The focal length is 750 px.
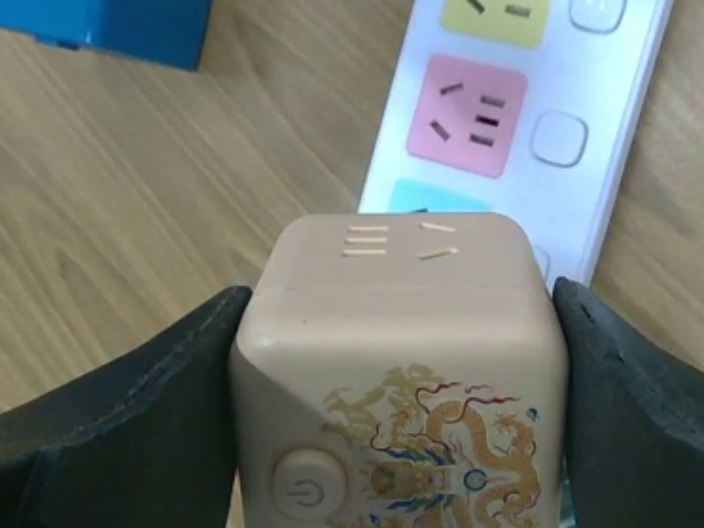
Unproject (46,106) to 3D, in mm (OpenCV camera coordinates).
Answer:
(-137, -72, 348)

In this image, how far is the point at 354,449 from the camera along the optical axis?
123 mm

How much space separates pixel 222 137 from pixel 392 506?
8.38 inches

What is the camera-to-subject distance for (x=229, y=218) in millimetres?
309

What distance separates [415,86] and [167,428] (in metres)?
0.161

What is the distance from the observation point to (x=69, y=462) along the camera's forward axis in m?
0.079

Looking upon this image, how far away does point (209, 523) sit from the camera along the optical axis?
0.406 feet

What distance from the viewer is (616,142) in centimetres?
21.2

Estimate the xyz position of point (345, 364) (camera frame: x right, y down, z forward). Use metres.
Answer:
(-0.001, 0.015, 0.119)

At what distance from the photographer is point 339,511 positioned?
0.412 feet

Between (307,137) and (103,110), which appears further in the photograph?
(103,110)

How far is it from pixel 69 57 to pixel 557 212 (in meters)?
0.235

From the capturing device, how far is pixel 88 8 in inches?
10.15

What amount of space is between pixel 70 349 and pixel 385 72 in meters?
0.190

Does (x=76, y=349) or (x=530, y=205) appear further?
(x=76, y=349)

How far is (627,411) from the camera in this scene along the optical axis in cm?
9.1

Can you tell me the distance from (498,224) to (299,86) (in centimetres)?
15.7

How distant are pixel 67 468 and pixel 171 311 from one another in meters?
0.251

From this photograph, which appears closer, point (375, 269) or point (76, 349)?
point (375, 269)

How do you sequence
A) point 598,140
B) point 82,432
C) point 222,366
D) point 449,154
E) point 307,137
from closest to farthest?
point 82,432
point 222,366
point 598,140
point 449,154
point 307,137

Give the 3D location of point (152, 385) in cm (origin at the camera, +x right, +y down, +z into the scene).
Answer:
(-2.5, 1.5, 10.1)

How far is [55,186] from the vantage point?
348 mm

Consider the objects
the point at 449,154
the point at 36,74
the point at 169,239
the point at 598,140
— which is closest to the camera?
the point at 598,140
